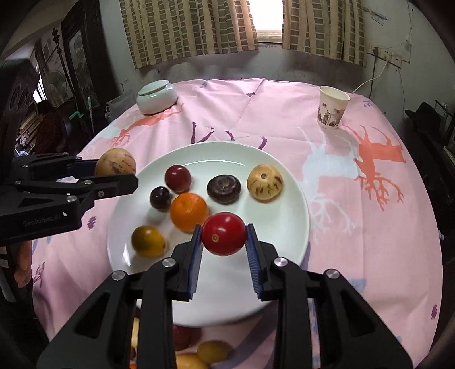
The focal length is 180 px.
Q: Asked which side of the paper cup the small red tomato at (223, 236) is on, which answer would be the truth, left or right?
A: left
Q: For which would a laser rangefinder at the camera measure a longer light flight time: the paper cup or the small red tomato at (223, 236)?
A: the paper cup
Q: Which half of the photo should I crop off to keep the part of the pink flowered cloth at (373, 223), left or right?
A: left
Q: If a sensor reports each object's distance from the lens in meters, which reading would be lower, the small red tomato at (223, 236) or the orange at (188, 208)?
A: the small red tomato
Q: Should the operator aim the camera further left or right to push the paper cup out of the frame sooner?
A: left
